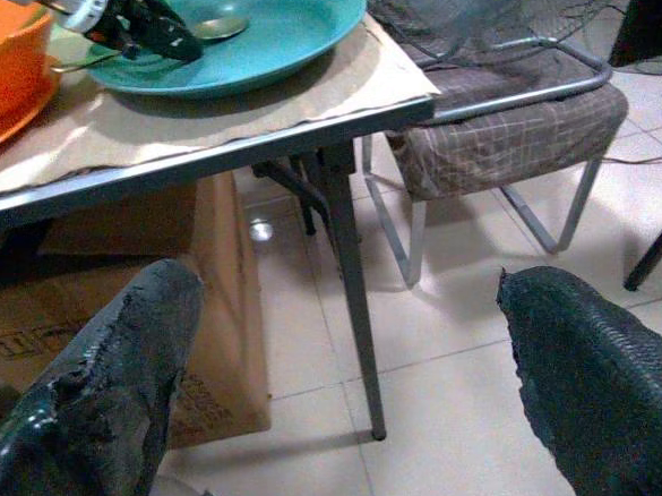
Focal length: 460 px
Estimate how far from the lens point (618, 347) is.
About 6.7 centimeters.
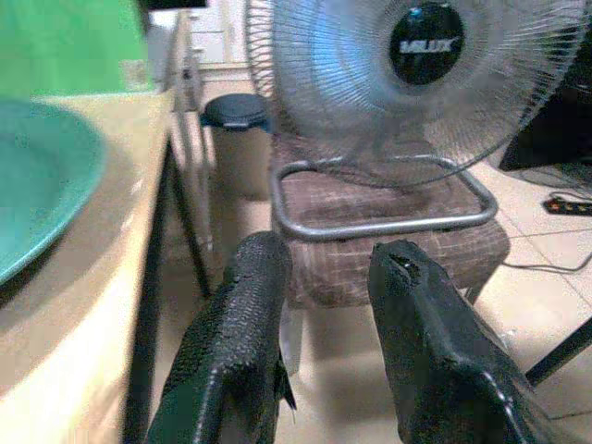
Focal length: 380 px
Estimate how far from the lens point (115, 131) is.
About 27.0 centimeters.
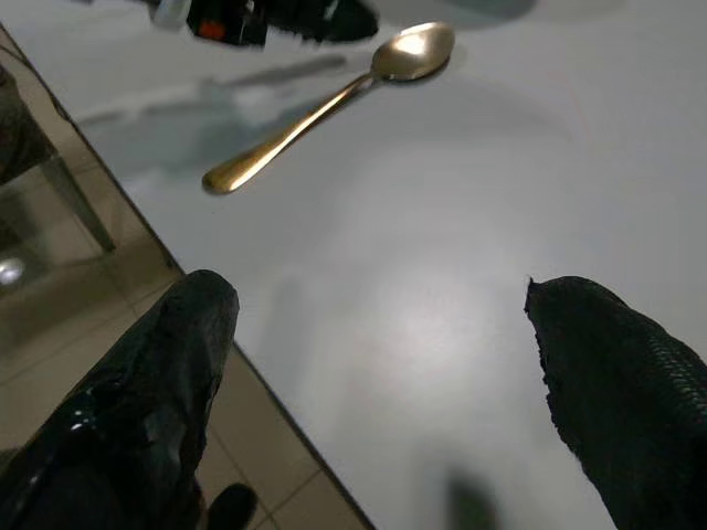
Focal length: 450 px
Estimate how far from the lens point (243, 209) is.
About 22.4 centimeters.
